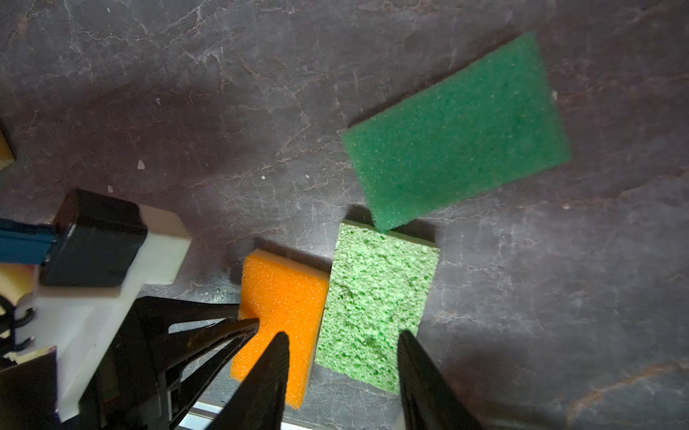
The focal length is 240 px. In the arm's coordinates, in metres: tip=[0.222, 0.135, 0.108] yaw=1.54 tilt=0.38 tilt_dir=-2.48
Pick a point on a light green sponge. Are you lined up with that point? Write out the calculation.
Light green sponge: at (384, 266)
Spot straight below the gripper: (369, 266)
Gap right in the image ≈ 0.011 m
Gap up in the image ≈ 0.001 m
Image right, in the arm's axes = (cos(yaw), sin(yaw)) = (cos(1.54), sin(1.54)) = (0.031, 1.000)
Image up, in the arm's axes = (-sin(yaw), cos(yaw)) = (-1.000, 0.031)
Move = gap right × image right + gap up × image up = 0.011 × (0.031, 1.000) + 0.001 × (-1.000, 0.031) = (-0.001, 0.011) m
Goal = tip + move = (0.222, 0.135) + (-0.001, 0.011) = (0.221, 0.146) m
Distance to move = √((-0.001)² + 0.011²) = 0.011 m
Lined up (within 0.02 m)? 0.011 < 0.02, so yes
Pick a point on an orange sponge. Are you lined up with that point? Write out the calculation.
Orange sponge: at (283, 287)
Spot straight below the gripper: (369, 266)
Gap right in the image ≈ -0.067 m
Gap up in the image ≈ -0.024 m
Image right, in the arm's axes = (cos(yaw), sin(yaw)) = (cos(1.54), sin(1.54)) = (0.031, 1.000)
Image up, in the arm's axes = (-sin(yaw), cos(yaw)) = (-1.000, 0.031)
Move = gap right × image right + gap up × image up = -0.067 × (0.031, 1.000) + (-0.024) × (-1.000, 0.031) = (0.022, -0.068) m
Goal = tip + move = (0.222, 0.135) + (0.022, -0.068) = (0.244, 0.067) m
Distance to move = √(0.022² + (-0.068)²) = 0.071 m
Lined up (within 0.02 m)? 0.071 ≥ 0.02, so no
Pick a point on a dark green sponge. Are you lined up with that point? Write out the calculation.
Dark green sponge: at (474, 133)
Spot straight below the gripper: (369, 266)
Gap right in the image ≈ 0.060 m
Gap up in the image ≈ 0.084 m
Image right, in the arm's axes = (cos(yaw), sin(yaw)) = (cos(1.54), sin(1.54)) = (0.031, 1.000)
Image up, in the arm's axes = (-sin(yaw), cos(yaw)) = (-1.000, 0.031)
Move = gap right × image right + gap up × image up = 0.060 × (0.031, 1.000) + 0.084 × (-1.000, 0.031) = (-0.082, 0.063) m
Goal = tip + move = (0.222, 0.135) + (-0.082, 0.063) = (0.140, 0.198) m
Distance to move = √((-0.082)² + 0.063²) = 0.103 m
Lined up (within 0.02 m)? 0.103 ≥ 0.02, so no
